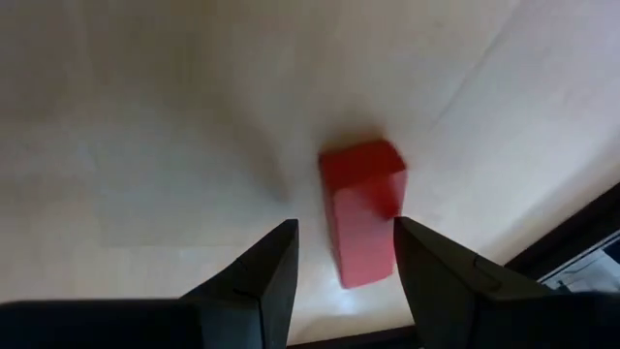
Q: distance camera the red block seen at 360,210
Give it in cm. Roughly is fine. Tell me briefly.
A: The camera is 10 centimetres from the red block seen at 360,210.
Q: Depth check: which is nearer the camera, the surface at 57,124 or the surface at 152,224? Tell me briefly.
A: The surface at 57,124, I think.
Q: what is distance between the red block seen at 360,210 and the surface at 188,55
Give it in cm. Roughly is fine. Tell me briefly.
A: Around 7 centimetres.
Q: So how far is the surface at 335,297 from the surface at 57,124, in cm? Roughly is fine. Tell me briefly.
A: Close to 16 centimetres.
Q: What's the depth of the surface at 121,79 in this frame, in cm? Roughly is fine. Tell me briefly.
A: The depth is 7 centimetres.
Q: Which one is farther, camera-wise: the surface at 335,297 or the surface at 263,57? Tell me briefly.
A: That's the surface at 335,297.
